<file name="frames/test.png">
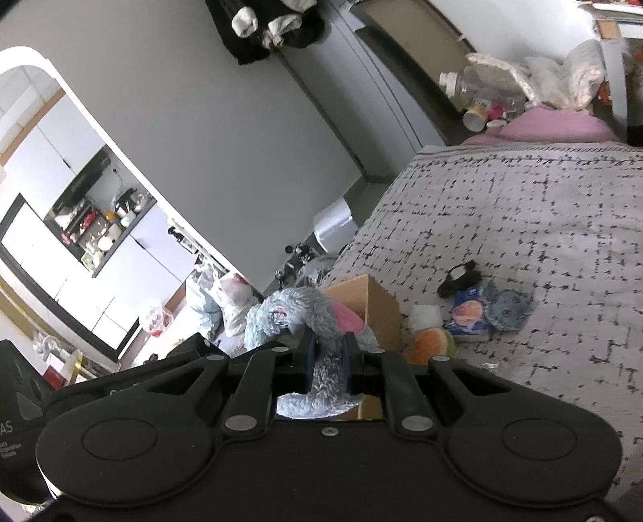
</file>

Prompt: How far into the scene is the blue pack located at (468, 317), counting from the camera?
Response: 32.1 cm.

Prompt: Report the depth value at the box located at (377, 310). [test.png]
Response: 34.7 cm.

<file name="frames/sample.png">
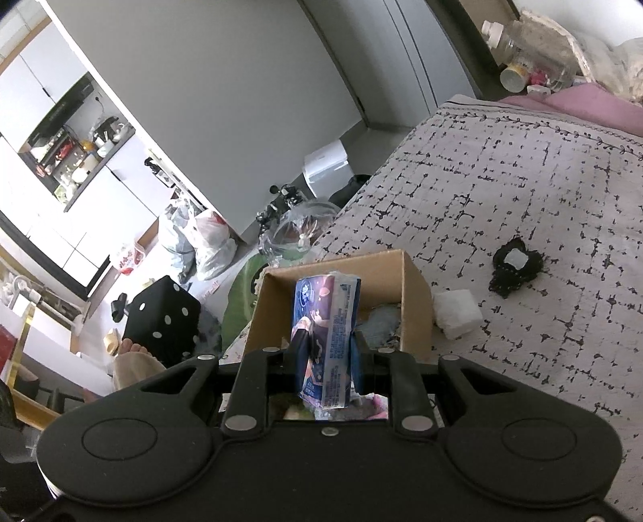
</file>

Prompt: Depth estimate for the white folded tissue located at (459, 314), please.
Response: 26.0 cm.

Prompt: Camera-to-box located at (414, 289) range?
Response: 24.1 cm.

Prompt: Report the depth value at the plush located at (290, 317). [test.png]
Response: 15.6 cm.

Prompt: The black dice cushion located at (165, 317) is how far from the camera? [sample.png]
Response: 101.1 cm.

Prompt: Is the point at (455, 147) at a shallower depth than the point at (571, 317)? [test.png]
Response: No.

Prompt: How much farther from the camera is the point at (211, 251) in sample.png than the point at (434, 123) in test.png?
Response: 60.2 cm.

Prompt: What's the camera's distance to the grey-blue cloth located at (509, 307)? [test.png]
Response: 29.4 cm.

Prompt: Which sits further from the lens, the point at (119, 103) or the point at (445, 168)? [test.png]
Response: The point at (119, 103).

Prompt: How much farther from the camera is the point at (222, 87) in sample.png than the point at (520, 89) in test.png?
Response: 50.2 cm.

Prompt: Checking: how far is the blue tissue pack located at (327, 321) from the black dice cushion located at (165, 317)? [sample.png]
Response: 109.3 cm.

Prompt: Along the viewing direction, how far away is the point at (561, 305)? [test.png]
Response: 26.4 cm.

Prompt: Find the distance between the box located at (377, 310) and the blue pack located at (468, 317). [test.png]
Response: 10.9 cm.

